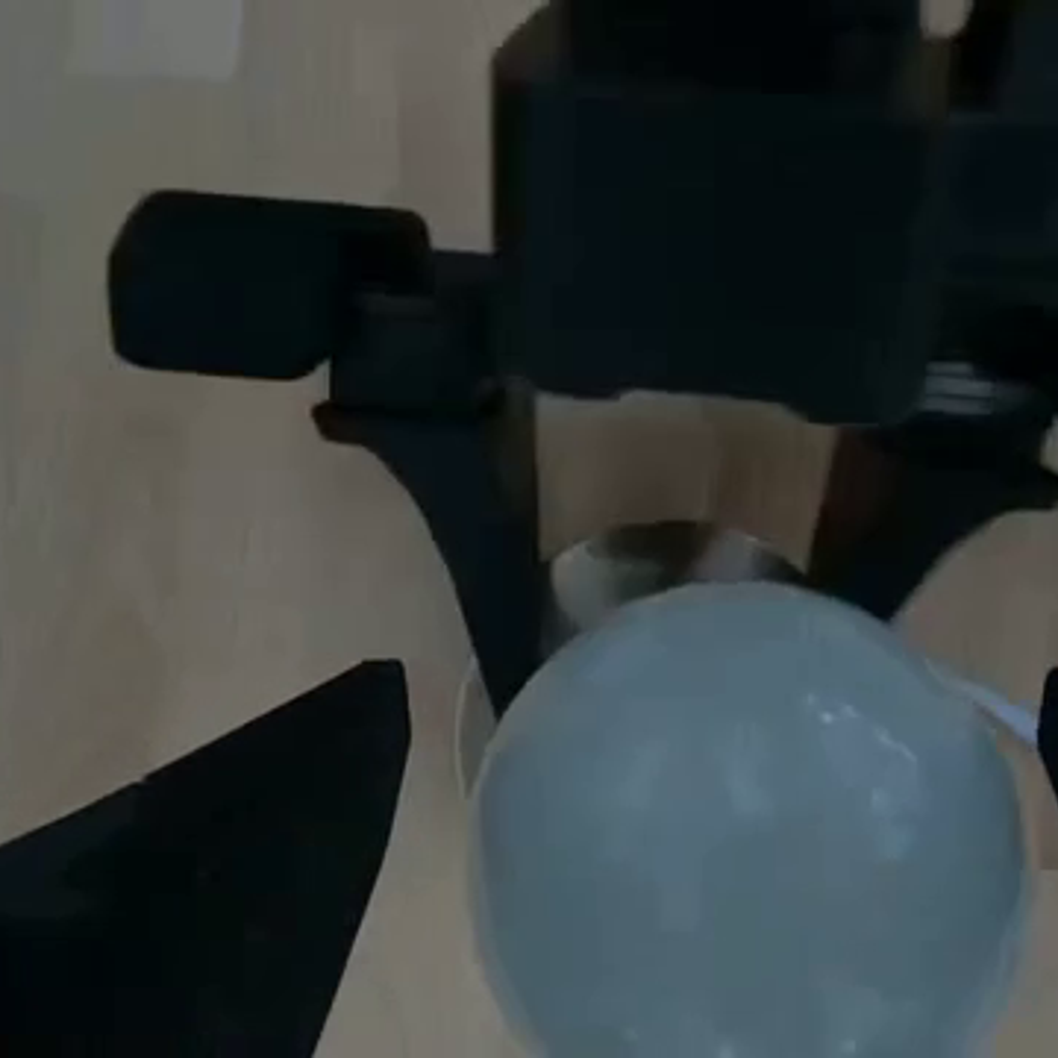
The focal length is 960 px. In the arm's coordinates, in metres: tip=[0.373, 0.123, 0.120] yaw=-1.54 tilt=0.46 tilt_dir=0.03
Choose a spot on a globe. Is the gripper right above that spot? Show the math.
Globe: at (747, 839)
Going straight down, the gripper lands at: (723, 696)
Offset right in the picture ≈ 0.001 m
Offset up in the picture ≈ -0.012 m
Picture right, in the arm's axes = (cos(yaw), sin(yaw)) = (cos(-1.54), sin(-1.54)) = (0.031, -1.000)
Picture up, in the arm's axes = (-sin(yaw), cos(yaw)) = (1.000, 0.031)
Move = offset right * picture right + offset up * picture up = 0.001 * (0.031, -1.000) + (-0.012) * (1.000, 0.031) = (-0.012, -0.001) m
New position = tip + move = (0.373, 0.123) + (-0.012, -0.001) = (0.361, 0.122) m
Length of the move = sqrt((-0.012)^2 + (-0.001)^2) = 0.012 m
Lined up (within 0.02 m)? 0.012 < 0.02, so yes
